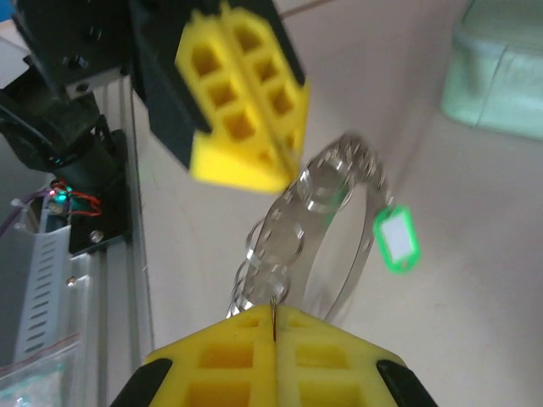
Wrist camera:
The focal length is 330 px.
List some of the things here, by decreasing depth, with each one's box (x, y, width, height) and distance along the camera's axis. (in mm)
1. mint green case: [441, 0, 102, 139]; 303 mm
2. clear plastic bag: [0, 343, 78, 64]; 272 mm

